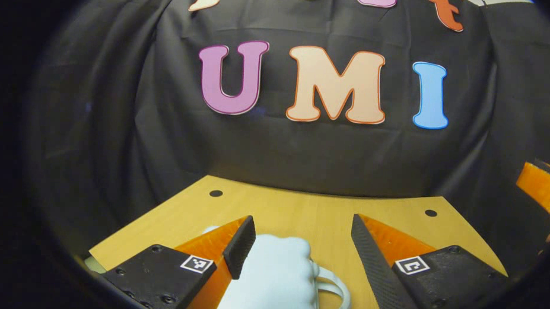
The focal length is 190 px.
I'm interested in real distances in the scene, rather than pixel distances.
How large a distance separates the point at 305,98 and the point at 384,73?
0.296 metres

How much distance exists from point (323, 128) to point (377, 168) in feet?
0.853

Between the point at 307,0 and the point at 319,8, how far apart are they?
63mm

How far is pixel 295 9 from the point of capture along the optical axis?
0.492 metres

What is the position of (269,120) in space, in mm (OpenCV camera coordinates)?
(-23, -136, 656)

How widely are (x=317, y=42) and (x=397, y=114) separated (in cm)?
39.3

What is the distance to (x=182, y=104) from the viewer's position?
2.414ft

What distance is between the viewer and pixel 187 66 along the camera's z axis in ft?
2.191

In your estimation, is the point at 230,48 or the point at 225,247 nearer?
the point at 225,247

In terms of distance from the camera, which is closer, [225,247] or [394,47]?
[225,247]

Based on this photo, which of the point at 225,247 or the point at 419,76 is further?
the point at 419,76

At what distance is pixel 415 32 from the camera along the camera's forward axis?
16.14 inches

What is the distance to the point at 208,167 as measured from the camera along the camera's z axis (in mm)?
819

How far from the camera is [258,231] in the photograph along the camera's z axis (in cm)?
51.0

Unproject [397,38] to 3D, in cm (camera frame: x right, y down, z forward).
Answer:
(41.7, -46.4, 44.4)

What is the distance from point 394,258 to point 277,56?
0.665 metres

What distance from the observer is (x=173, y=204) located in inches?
23.68

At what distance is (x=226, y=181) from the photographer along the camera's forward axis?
2.629 feet

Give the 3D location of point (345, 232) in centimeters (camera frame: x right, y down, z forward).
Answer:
(19.3, 26.5, 48.5)

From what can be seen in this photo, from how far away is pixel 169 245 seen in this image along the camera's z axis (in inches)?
15.90

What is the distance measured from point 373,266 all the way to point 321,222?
0.506 m
